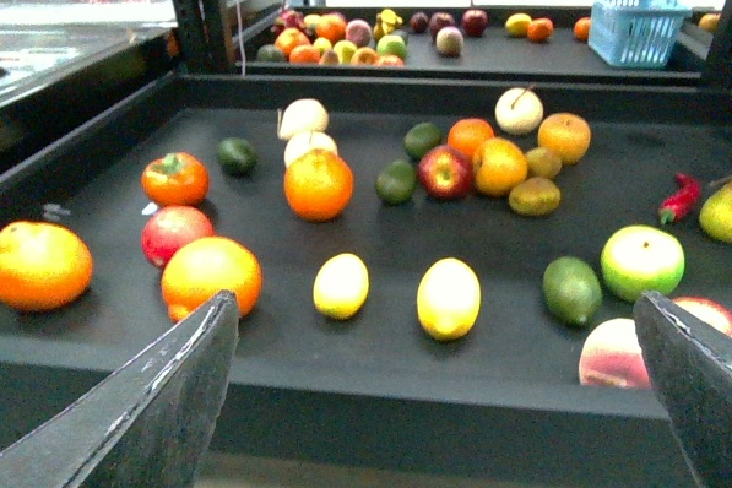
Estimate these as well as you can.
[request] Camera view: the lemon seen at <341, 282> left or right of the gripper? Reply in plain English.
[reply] The lateral correction needed for the lemon seen at <341, 282> is to the left.
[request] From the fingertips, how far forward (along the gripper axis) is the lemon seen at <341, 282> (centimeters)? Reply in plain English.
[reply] Along the gripper's pointing direction, the lemon seen at <341, 282> lies ahead of the fingertips by 33.3 cm.
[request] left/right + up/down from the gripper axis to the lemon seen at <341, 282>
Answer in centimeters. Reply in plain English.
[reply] Aligning the claw with the lemon seen at <341, 282> in the end effector's frame takes 6.4 cm to the left and 27.0 cm down.
